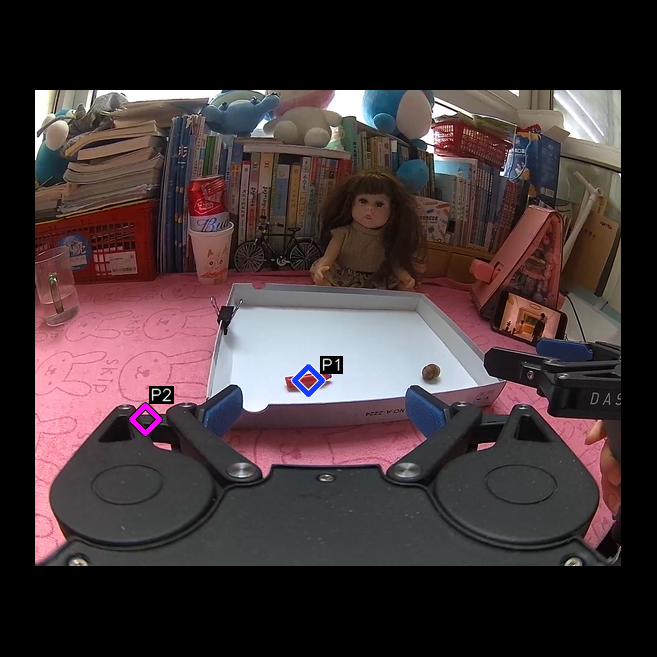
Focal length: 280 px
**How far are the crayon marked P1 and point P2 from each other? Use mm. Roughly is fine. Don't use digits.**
one hundred ninety-three millimetres

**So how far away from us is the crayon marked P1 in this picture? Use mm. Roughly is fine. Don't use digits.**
two hundred seventy millimetres

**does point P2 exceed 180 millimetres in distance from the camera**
no

